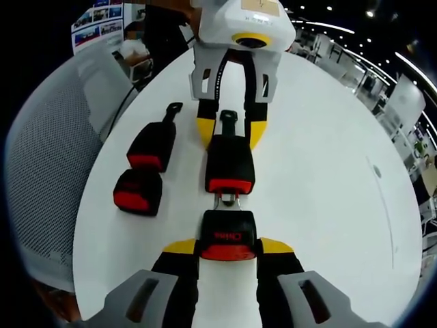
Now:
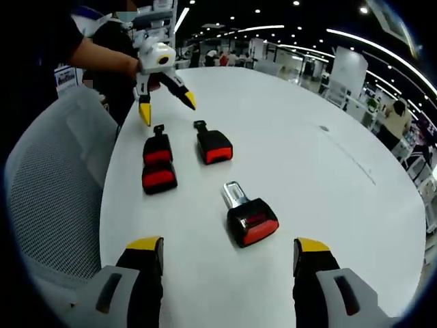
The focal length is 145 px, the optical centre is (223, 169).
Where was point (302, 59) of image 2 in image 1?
[364, 72]
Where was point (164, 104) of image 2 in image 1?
hidden
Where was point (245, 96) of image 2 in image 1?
[301, 92]
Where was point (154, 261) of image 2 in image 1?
on the gripper
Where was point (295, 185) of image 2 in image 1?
[314, 264]
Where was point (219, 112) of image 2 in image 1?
hidden
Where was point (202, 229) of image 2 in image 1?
hidden
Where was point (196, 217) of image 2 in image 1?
hidden
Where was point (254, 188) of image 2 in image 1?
hidden
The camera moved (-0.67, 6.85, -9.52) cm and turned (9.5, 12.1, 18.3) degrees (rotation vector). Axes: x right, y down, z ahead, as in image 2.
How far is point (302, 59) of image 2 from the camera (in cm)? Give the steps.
In image 1: (364, 72)
Lens distortion: too large to triangulate
Estimated depth ~ 319.3 cm
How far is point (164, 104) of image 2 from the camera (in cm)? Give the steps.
In image 1: hidden, so can't triangulate
Estimated depth ~ 44.5 cm
